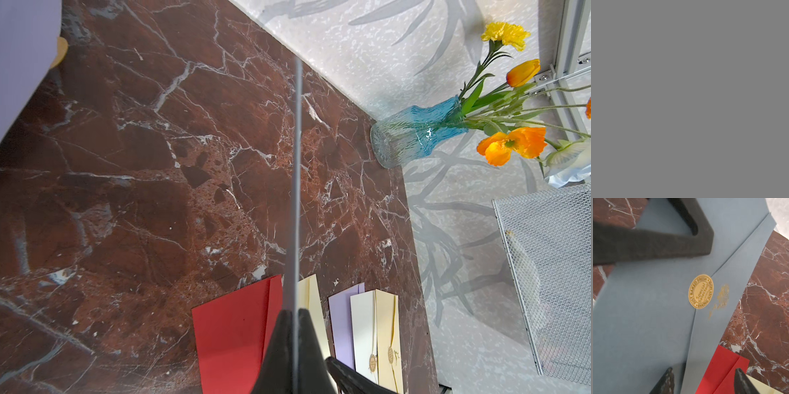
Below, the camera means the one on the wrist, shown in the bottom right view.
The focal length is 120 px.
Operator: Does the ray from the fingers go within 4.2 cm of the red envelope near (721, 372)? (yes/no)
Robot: no
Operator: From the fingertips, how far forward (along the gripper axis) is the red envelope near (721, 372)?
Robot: 70 mm forward.
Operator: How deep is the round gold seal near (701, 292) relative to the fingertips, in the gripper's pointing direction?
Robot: Estimated 24 mm.
